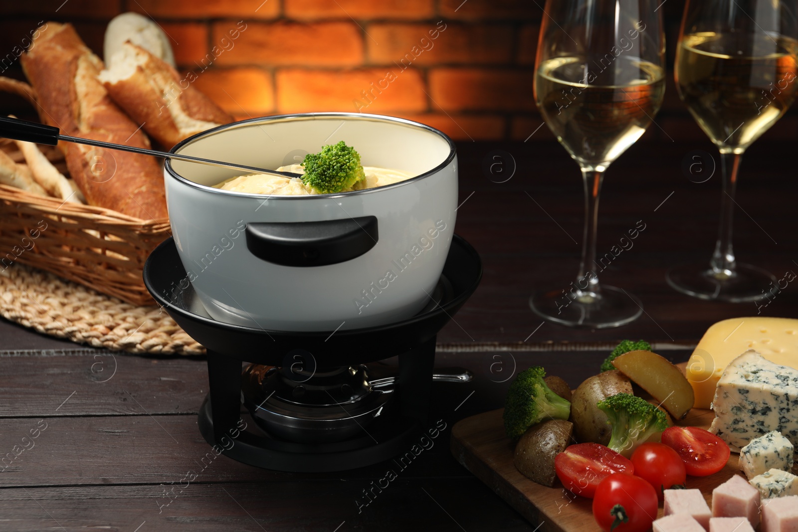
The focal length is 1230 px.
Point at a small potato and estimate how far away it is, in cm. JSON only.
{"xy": [658, 380], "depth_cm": 86.5}
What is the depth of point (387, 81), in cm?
156.9
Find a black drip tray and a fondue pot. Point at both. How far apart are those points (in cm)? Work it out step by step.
Black drip tray: at (313, 342), depth ≈ 77.5 cm
Fondue pot: at (313, 230), depth ≈ 74.5 cm
Gap in the image plane ≈ 7.0 cm
Depth gap = 77.5 − 74.5 = 3.0 cm
Distance = √(gap in the image plane² + depth gap²) = √(7.0² + 3.0²) = 7.6 cm
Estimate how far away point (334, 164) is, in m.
0.78
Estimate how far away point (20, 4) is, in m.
1.51
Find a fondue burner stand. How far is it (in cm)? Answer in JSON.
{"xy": [316, 376], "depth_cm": 87.0}
